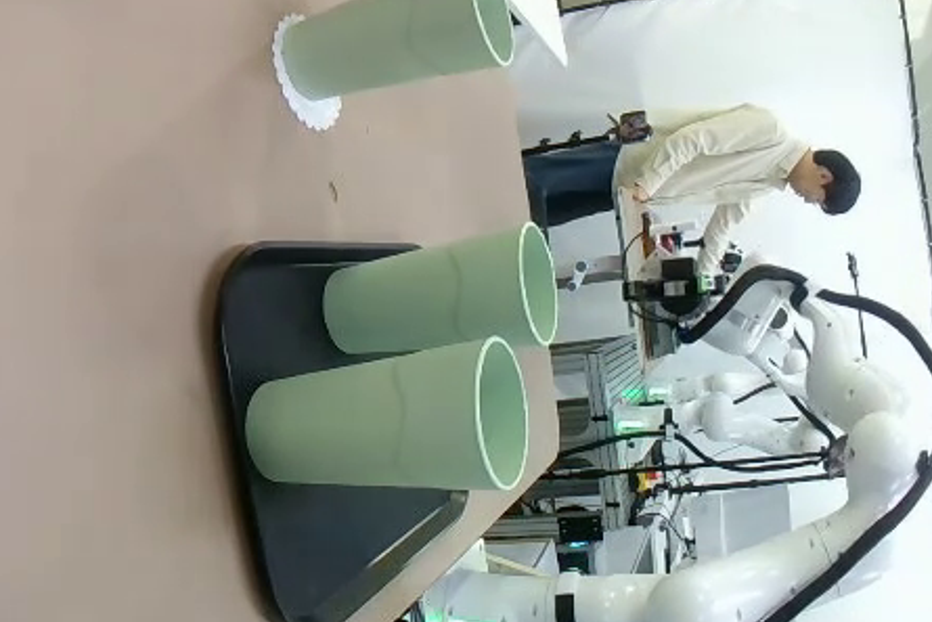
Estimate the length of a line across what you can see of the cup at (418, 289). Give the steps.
Actual size ≈ 16.3 cm
Opposite edges: (324, 294), (554, 282)
Size in pixels = sqrt((554 - 324)^2 + (294 - 282)^2) = 230 px
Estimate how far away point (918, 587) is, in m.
3.58
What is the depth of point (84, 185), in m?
0.33
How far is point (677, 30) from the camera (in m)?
3.46
